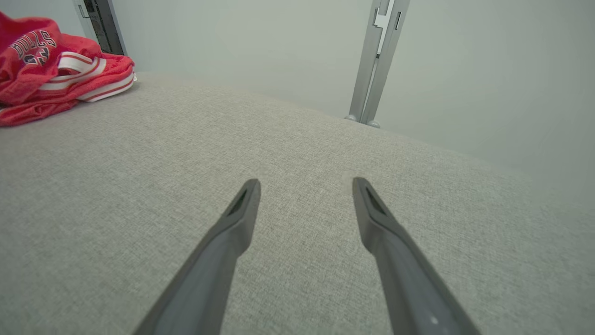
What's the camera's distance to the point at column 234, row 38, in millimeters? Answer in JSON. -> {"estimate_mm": 700}
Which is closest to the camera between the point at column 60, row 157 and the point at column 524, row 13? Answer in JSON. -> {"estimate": "point at column 60, row 157"}
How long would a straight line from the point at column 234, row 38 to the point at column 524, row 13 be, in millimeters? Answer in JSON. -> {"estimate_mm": 696}
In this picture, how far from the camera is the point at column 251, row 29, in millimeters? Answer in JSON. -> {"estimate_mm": 661}
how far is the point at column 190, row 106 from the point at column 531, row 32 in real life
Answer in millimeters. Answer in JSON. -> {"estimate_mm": 632}
